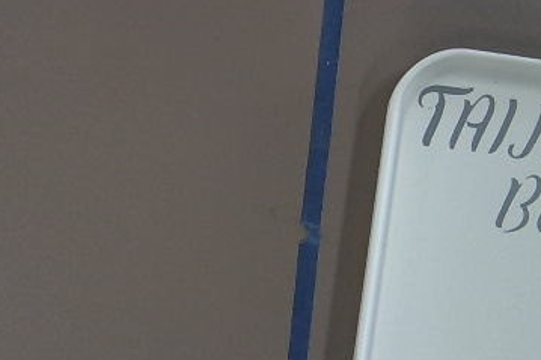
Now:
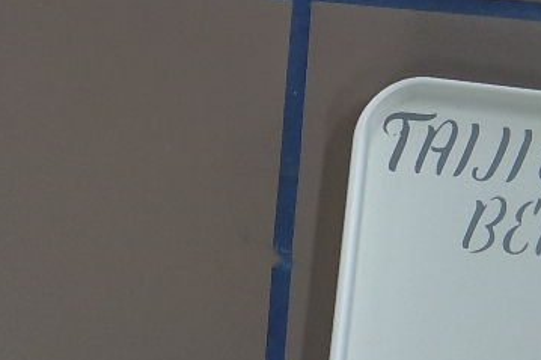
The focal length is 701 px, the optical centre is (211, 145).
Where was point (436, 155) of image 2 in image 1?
[471, 131]
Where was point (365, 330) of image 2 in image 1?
[393, 309]
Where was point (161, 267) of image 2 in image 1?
[186, 240]
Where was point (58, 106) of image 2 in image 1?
[82, 70]
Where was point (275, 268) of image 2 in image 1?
[302, 244]
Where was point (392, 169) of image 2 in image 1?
[426, 144]
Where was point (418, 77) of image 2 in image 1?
[456, 49]
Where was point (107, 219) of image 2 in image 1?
[131, 189]
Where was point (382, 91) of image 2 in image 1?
[418, 62]
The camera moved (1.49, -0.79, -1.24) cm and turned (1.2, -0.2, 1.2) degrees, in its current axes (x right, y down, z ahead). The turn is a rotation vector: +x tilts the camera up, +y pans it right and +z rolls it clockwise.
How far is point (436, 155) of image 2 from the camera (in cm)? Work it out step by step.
Match in image 1: (471, 131)
Lens distortion: small
Without the rotation = (471, 131) rotated by (-1.2, 0.2, -1.2) degrees = (474, 140)
Parallax in x = 474 − 436 = 38 px
Pixels from centre = 474 − 211 = 263 px
Depth = (focal length × move right − pixels from centre × move ahead) ÷ parallax = (701 × 1.49 − 263 × (-1.24)) ÷ 38 = (1044.49 − (-326.12)) ÷ 38 = 1370.61 ÷ 38 = 36.1 cm
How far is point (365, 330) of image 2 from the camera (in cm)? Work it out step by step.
Match in image 1: (393, 309)
Lens distortion: small
Without the rotation = (393, 309) rotated by (-1.2, 0.2, -1.2) degrees = (400, 321)
Parallax in x = 400 − 365 = 35 px
Pixels from centre = 400 − 211 = 189 px
Depth = (focal length × move right − pixels from centre × move ahead) ÷ parallax = (701 × 1.49 − 189 × (-1.24)) ÷ 35 = (1044.49 − (-234.36)) ÷ 35 = 1278.85 ÷ 35 = 36.5 cm
